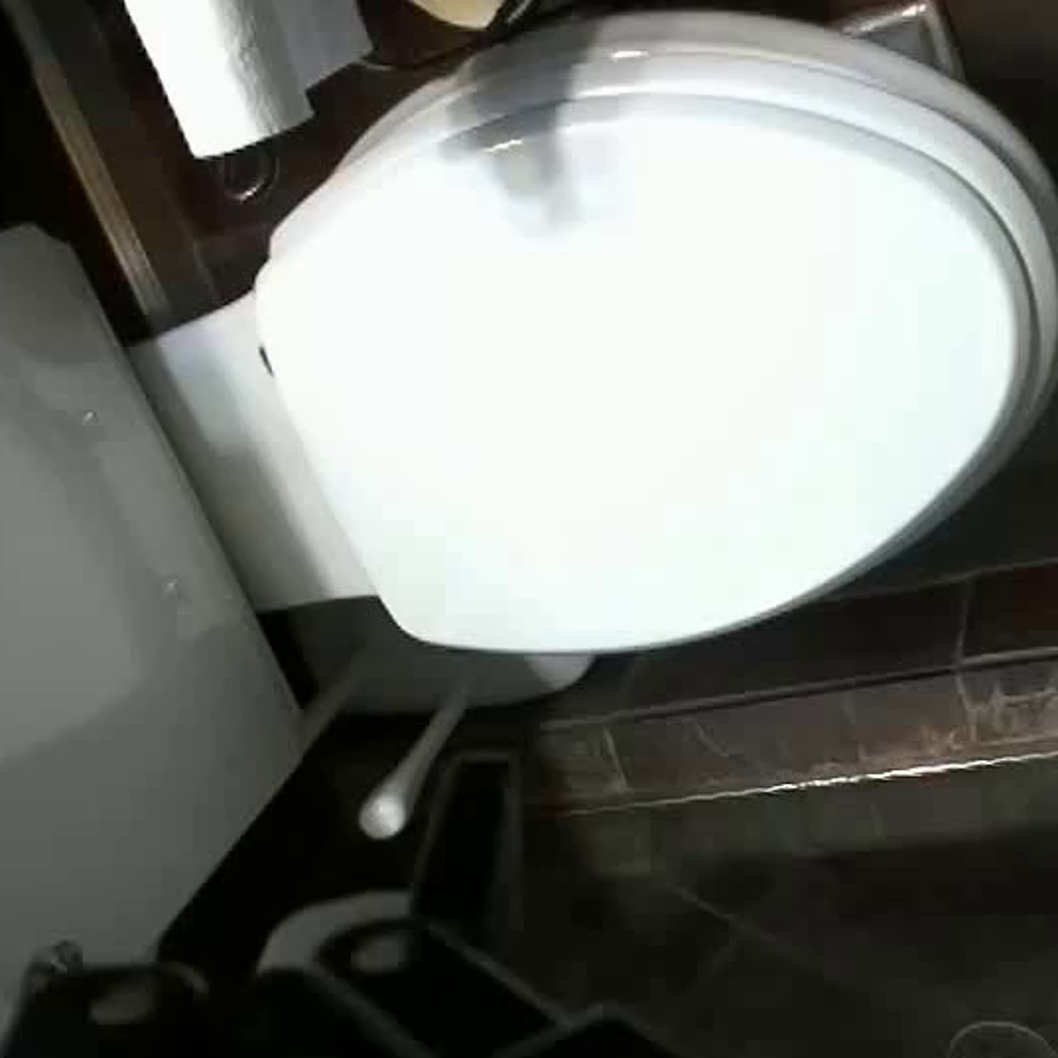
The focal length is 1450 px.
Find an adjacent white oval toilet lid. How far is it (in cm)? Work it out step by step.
Pixel: (635, 359)
Opposite edges: (318, 477), (1005, 236)
Size in pixels = sqrt((1005 - 318)**2 + (477 - 236)**2) = 728 px
True size ~ 44.7 cm
Depth = focal length * true size / size in pixels = 1450 * 44.7 / 728 = 89.0 cm
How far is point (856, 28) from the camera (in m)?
1.07
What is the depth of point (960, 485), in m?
0.84
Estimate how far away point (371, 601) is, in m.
1.08
